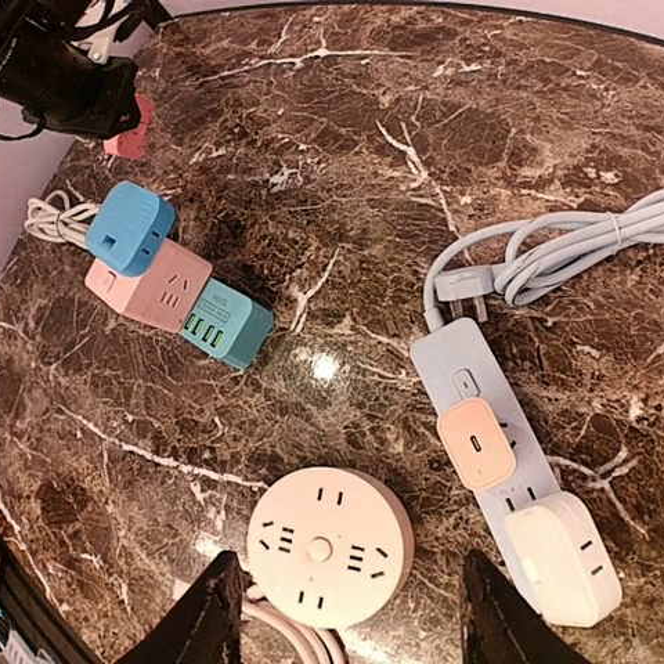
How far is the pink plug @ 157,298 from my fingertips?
26.0 centimeters

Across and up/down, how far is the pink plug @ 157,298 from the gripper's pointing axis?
13.2 centimeters to the left, then 2.3 centimeters down

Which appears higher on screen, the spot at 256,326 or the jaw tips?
the spot at 256,326

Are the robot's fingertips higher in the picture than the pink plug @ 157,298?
no

